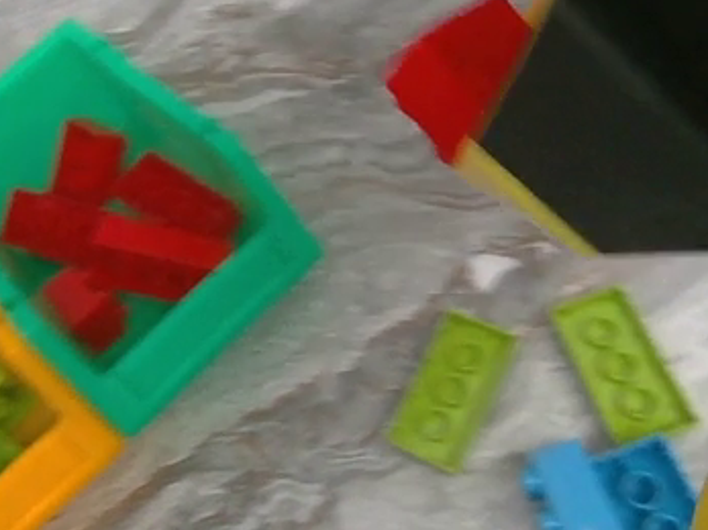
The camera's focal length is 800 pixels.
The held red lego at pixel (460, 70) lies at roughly 18 cm from the camera.
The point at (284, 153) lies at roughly 43 cm from the camera.
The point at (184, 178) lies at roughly 41 cm from the camera.
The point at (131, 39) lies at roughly 50 cm from the camera.
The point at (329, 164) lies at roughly 42 cm from the camera.
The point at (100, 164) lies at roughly 42 cm from the camera.
